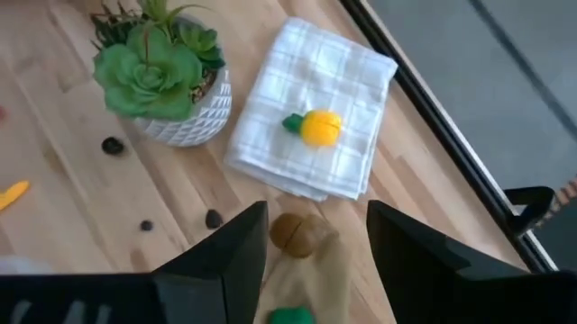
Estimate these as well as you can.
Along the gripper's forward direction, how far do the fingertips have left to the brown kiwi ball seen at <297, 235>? That'd be 21.9 cm.
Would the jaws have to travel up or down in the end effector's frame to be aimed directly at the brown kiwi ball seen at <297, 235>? You'd move down.
